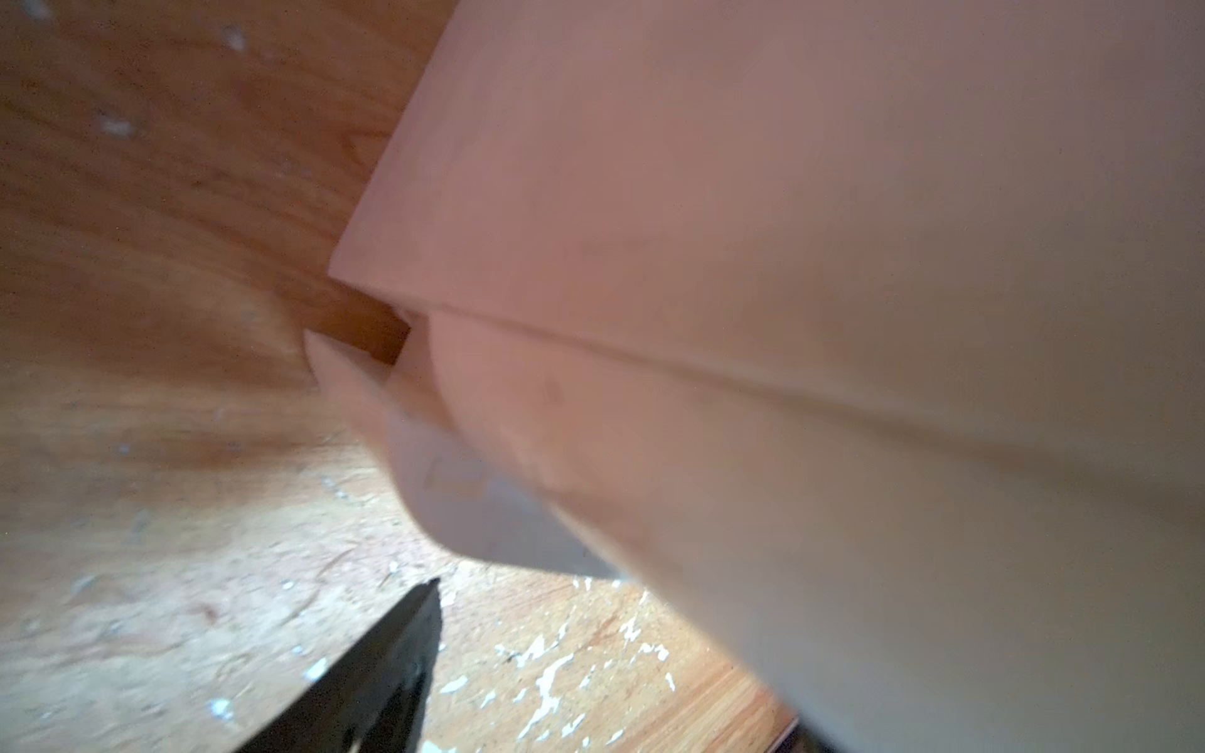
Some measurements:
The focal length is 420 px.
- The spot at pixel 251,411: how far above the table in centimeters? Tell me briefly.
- Relative to the table, the height of the spot at pixel 251,411 is 0.0 centimeters.
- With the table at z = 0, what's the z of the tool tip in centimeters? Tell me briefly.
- To bring its tips level with the table, the hand must descend 7.1 centimeters.
